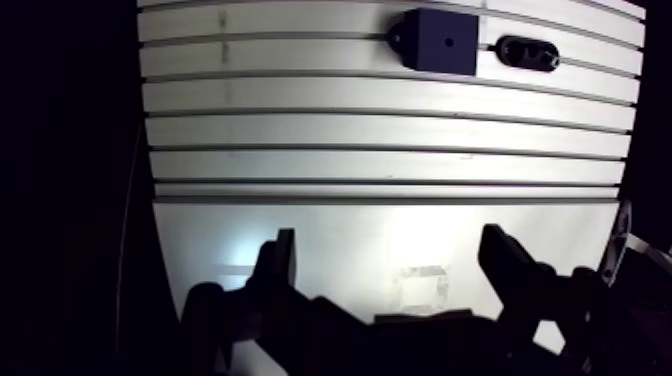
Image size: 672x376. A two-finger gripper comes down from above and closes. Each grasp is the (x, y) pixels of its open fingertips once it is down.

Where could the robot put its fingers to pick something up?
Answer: [[528, 75], [531, 34]]

